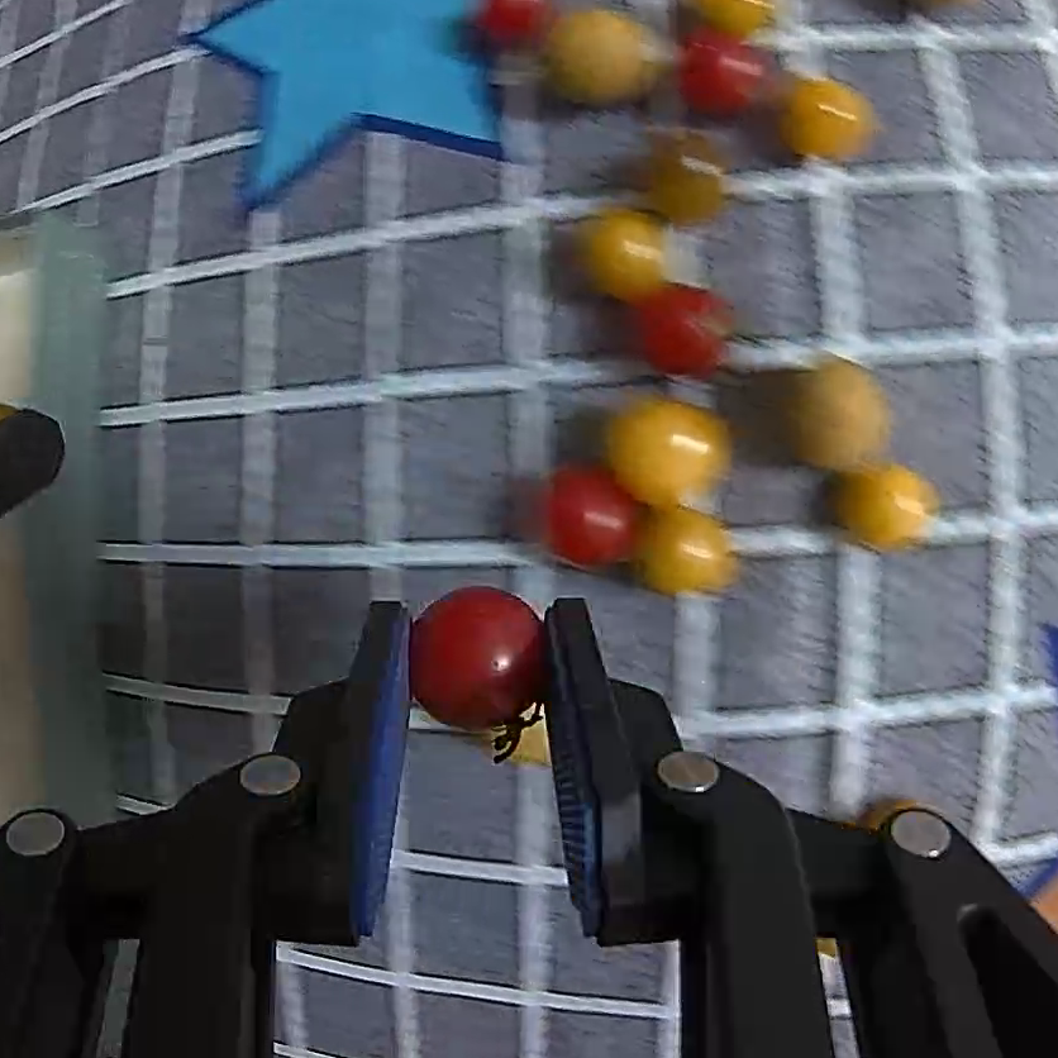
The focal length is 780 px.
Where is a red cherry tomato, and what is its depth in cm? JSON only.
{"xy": [473, 649], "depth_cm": 10.8}
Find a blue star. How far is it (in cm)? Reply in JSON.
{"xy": [367, 38], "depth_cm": 21.5}
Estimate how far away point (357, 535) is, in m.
0.199
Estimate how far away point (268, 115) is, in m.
0.222
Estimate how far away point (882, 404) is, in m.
0.162
